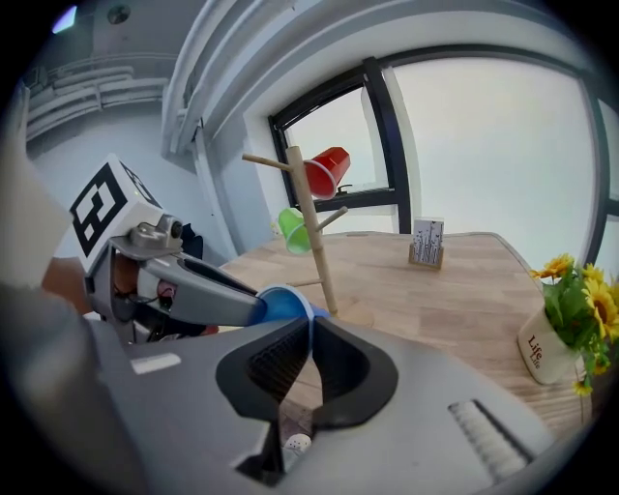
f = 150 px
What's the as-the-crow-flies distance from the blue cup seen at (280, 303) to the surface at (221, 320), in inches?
Roughly 2.3 in.
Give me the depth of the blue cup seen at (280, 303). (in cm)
It's about 13.6 cm away.
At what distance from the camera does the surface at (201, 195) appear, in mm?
1534 mm from the camera.
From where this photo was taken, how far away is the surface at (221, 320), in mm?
Close to 95 mm.
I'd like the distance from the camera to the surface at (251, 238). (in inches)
The surface at (251, 238) sits about 58.8 in away.
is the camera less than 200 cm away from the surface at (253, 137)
yes
